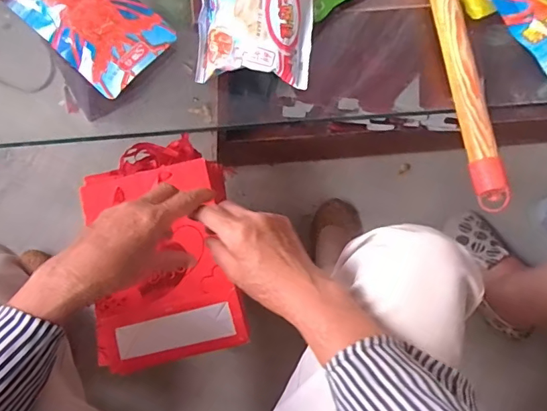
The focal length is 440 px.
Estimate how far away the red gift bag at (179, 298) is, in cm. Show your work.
Edge pixels: (139, 142), (172, 361)
Physical size ≈ 31.3 cm
Apparent size = √((172 − 139)² + (361 − 142)²) = 221 px
Depth = focal length × physical size / apparent size = 440 × 31.3 / 221 = 62.3 cm
